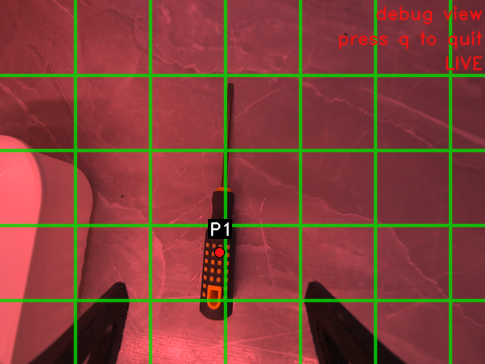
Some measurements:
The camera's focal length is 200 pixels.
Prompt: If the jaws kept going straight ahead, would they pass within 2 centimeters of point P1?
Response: No

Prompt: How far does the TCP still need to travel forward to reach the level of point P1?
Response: 5.5 centimeters

